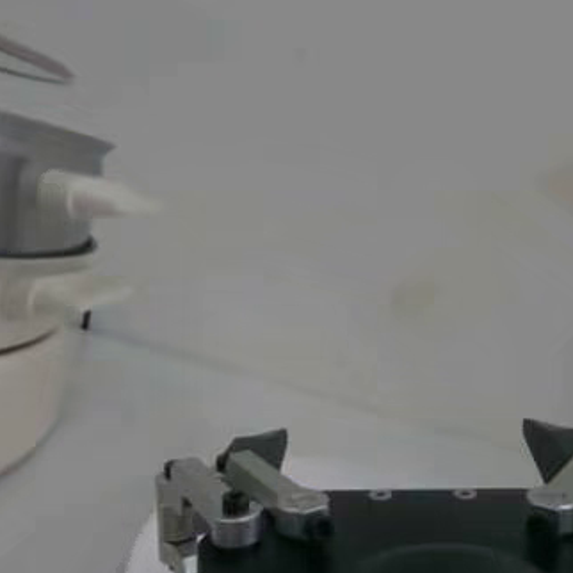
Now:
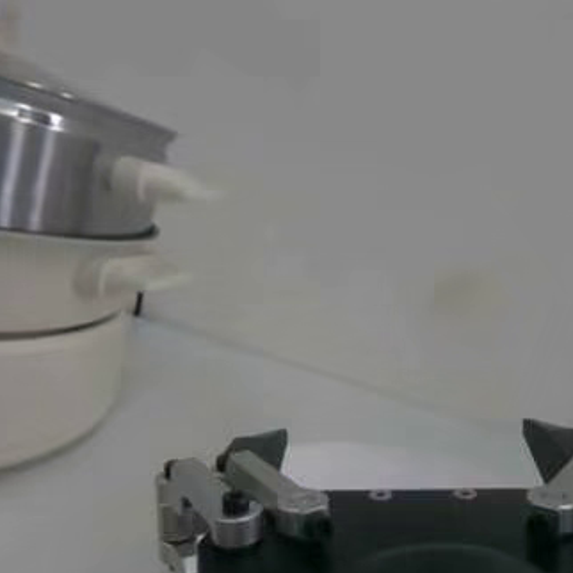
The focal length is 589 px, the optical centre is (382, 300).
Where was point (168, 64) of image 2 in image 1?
[114, 71]
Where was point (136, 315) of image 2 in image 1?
[84, 329]
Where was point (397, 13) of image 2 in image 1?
[348, 20]
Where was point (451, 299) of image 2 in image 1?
[408, 307]
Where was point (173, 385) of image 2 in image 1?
[122, 401]
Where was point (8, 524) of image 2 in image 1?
out of view
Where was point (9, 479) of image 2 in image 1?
out of view
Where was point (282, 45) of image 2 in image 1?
[232, 52]
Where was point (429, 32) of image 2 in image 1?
[381, 39]
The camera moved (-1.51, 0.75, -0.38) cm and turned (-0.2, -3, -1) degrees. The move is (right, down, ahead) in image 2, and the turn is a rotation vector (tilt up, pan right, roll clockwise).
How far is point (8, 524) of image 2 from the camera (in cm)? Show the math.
In image 1: out of view, so can't triangulate
Depth by eye ~ 31.1 cm
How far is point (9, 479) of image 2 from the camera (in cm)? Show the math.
In image 1: out of view, so can't triangulate
Depth by eye ~ 34.7 cm
